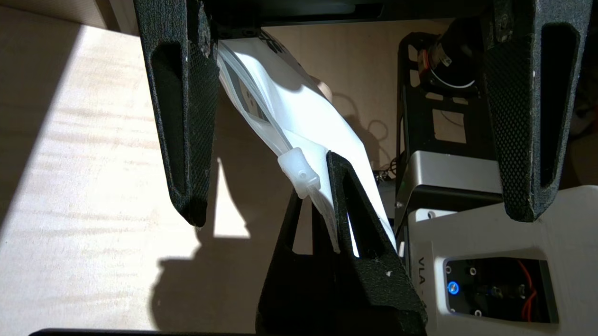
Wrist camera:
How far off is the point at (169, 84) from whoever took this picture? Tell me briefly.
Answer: Close to 9.0 cm.
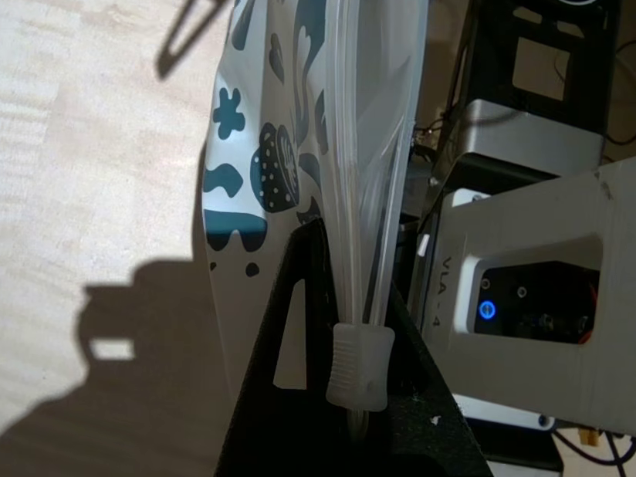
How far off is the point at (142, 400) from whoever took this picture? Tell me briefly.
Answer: Close to 22.7 cm.
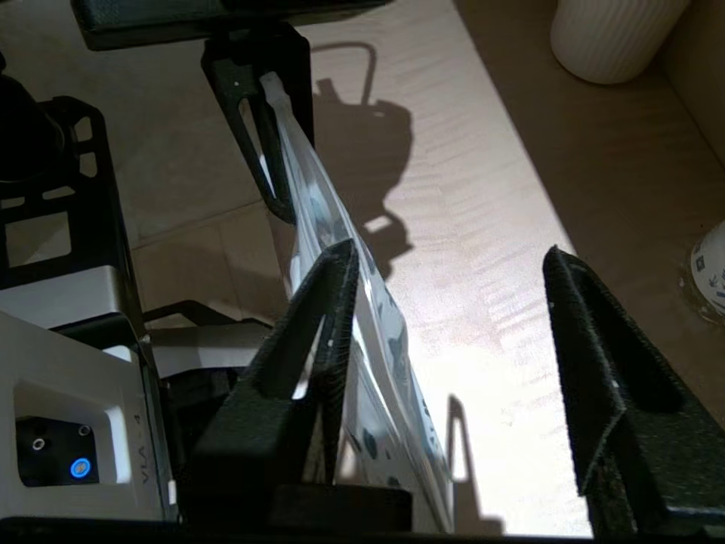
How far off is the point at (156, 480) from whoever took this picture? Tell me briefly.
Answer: Close to 44.9 cm.
